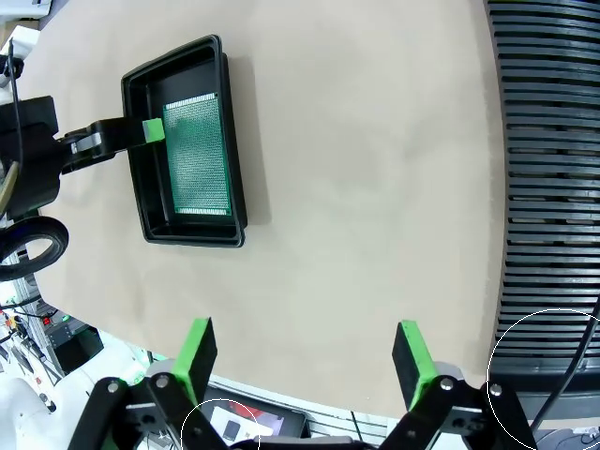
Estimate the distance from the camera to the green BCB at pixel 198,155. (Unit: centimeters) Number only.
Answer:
32.1
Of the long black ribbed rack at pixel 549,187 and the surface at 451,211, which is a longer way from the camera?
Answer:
surface at 451,211
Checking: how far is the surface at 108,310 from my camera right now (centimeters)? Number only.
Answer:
50.7
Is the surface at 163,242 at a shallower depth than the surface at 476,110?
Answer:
no
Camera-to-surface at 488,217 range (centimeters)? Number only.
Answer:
22.5
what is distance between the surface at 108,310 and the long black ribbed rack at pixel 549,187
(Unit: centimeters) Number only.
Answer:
61.8
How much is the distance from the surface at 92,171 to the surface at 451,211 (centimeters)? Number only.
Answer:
45.9
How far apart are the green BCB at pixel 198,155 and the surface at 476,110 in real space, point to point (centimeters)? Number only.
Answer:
25.6
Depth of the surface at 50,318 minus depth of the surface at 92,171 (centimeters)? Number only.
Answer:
112.7
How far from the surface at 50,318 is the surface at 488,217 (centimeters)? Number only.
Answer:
213.2
